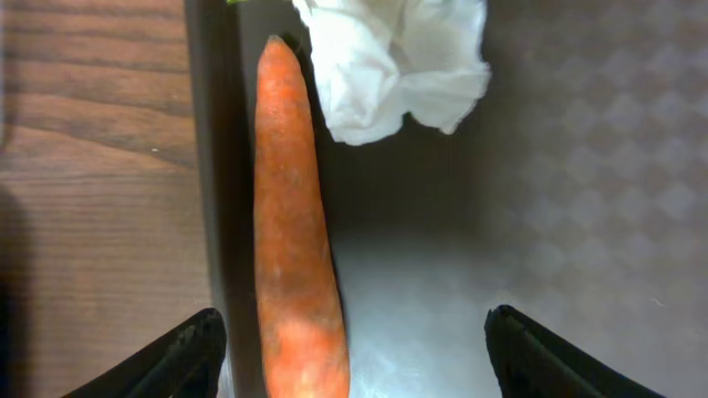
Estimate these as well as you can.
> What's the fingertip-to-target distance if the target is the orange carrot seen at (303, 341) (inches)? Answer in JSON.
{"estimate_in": 0.9}
